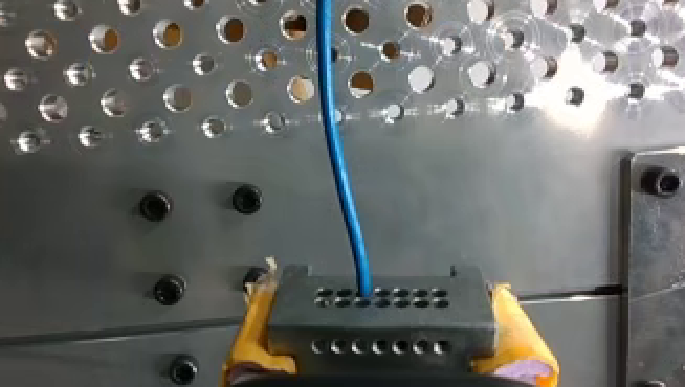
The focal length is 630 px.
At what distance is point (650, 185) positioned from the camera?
208 millimetres

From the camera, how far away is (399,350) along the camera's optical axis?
0.359ft

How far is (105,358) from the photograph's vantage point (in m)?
0.228

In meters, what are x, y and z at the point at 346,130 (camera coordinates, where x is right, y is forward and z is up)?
(0.001, 0.212, 0.021)

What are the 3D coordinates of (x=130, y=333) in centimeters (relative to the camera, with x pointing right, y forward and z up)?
(-7.5, 22.8, -5.0)

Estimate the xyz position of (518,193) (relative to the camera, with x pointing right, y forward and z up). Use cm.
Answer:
(6.1, 21.6, 0.0)

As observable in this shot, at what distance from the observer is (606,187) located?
215mm

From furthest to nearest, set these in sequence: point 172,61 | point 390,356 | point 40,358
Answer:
point 40,358, point 172,61, point 390,356

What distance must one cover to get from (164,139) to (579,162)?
0.140 metres

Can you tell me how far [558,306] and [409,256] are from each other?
58mm

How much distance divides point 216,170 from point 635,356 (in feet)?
0.537

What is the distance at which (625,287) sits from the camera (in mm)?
220

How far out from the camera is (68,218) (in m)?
0.218

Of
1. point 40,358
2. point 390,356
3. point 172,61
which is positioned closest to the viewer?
point 390,356

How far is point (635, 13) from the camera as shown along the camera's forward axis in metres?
0.204

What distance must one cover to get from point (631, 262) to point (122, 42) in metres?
0.186

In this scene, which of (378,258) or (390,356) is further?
(378,258)

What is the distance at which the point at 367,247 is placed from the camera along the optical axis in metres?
0.220

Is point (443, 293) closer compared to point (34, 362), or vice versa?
point (443, 293)

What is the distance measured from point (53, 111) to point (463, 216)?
0.140 metres

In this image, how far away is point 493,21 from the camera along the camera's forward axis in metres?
0.205

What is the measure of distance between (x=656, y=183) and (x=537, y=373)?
126mm
